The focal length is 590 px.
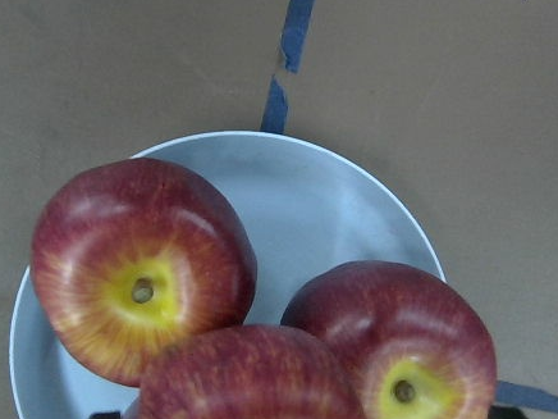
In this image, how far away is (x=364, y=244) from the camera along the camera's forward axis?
0.26 metres

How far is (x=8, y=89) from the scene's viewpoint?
241 millimetres

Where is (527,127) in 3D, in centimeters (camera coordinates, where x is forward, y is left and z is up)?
(26.9, -11.2, 3.7)

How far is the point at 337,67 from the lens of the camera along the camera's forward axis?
0.26m

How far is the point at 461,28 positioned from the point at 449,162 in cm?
5.8

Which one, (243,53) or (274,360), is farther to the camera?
(243,53)

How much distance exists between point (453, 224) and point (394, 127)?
5.2 cm

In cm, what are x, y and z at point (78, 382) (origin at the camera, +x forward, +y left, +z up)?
(25.1, 8.6, -7.4)

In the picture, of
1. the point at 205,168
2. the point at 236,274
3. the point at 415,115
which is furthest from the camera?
the point at 415,115

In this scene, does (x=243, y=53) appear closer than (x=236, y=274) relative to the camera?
No

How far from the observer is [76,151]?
246 mm

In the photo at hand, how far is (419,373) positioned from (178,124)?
13.7 centimetres

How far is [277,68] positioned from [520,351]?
6.79 inches

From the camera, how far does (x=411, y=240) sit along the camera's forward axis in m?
0.25

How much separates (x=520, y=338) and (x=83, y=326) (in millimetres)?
200

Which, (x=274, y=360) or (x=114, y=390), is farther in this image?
(x=114, y=390)

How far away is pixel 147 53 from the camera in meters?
0.25

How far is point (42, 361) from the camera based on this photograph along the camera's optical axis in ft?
0.80

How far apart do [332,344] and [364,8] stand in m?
0.14

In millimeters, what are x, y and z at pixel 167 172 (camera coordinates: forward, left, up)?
(197, 38, 12)

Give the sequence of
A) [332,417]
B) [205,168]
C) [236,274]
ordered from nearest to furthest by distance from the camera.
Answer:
[332,417]
[236,274]
[205,168]

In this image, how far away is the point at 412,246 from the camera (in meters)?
0.25

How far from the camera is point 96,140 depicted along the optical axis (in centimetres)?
24.7
